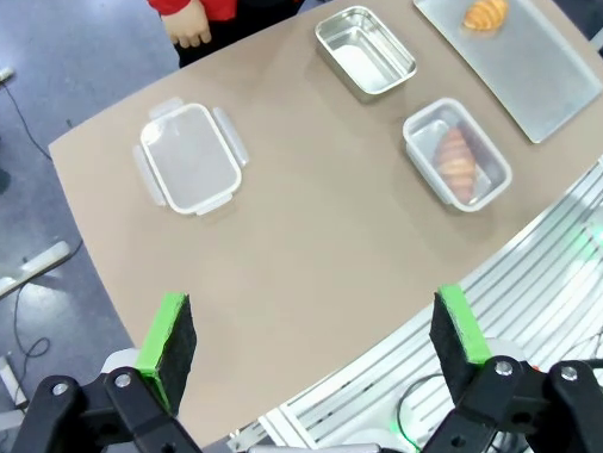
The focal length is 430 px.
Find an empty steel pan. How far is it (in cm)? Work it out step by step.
Pixel: (365, 48)
Edge pixels: (333, 15), (394, 86)
Size in the image = sqrt((394 - 333)^2 + (86 - 15)^2) = 94 px
Physical size: about 18.1 cm
Depth = focal length * physical size / size in the image = 430 * 18.1 / 94 = 82.8 cm
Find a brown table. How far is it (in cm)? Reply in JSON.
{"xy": [290, 246], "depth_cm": 68.4}
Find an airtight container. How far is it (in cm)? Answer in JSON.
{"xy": [457, 151], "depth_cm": 72.7}
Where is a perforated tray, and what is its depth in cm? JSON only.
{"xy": [541, 85], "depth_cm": 84.3}
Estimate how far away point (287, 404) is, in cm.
71.9
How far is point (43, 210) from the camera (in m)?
1.547
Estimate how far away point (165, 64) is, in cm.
181.8
